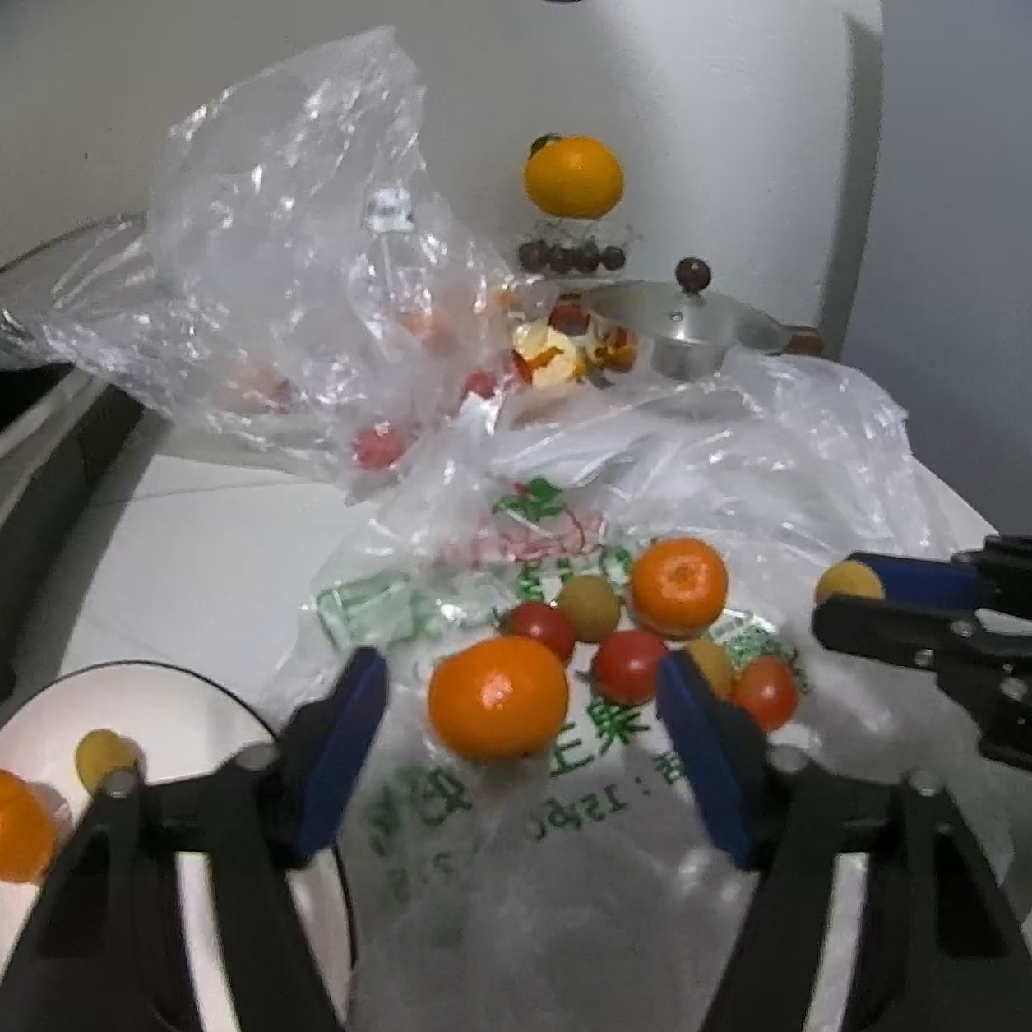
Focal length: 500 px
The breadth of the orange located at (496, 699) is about 0.042 meters.
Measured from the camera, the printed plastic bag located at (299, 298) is 0.231 meters away.
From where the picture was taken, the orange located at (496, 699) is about 0.139 meters away.
